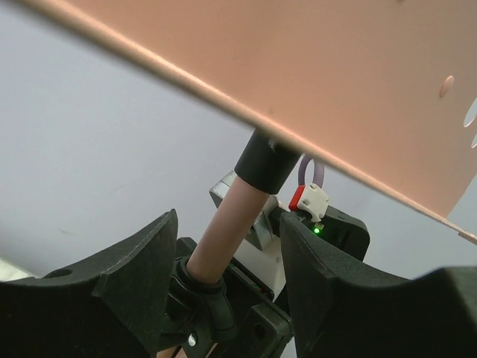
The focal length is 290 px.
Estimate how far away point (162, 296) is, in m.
0.121
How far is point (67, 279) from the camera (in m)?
0.068
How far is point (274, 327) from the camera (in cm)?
15.2
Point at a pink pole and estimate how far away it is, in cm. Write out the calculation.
Pixel: (224, 242)
Endpoints: (199, 279), (252, 187)
Span in pixels = √((252 - 199)² + (279 - 187)²) = 106 px
Real span ≈ 5.8 cm
Depth = focal length · real span / span in pixels = 290 · 5.8 / 106 = 15.9 cm
